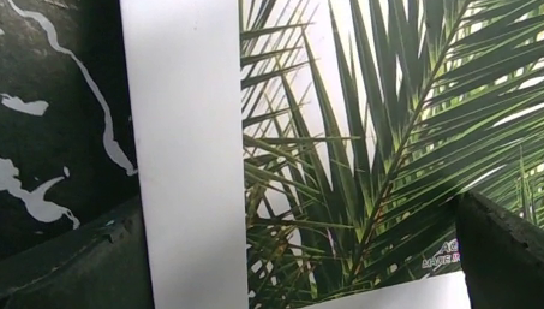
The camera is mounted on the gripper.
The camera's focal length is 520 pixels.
The camera sees the spot at (112, 185) at a depth of 16.4cm.
From the camera's viewpoint, the closer of the spot at (23, 247) and the spot at (424, 42) is the spot at (424, 42).
The spot at (169, 42) lies at roughly 10.6cm from the camera.
Between the spot at (175, 138) and the spot at (5, 223), the object deeper in the scene is the spot at (5, 223).
The spot at (112, 185) and the spot at (169, 42) are 7.1cm apart.
The 3D distance between the spot at (23, 247) and the spot at (424, 42) comes to 12.4cm.
